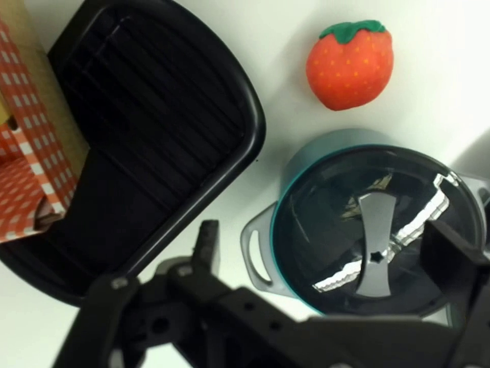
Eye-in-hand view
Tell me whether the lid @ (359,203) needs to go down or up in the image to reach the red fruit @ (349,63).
up

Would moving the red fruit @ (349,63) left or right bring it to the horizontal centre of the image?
left

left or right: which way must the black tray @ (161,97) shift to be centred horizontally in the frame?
right

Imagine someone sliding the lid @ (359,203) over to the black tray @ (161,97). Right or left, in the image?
left

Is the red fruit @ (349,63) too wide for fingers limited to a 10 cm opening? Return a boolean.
false

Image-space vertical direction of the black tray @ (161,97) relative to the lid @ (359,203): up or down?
up

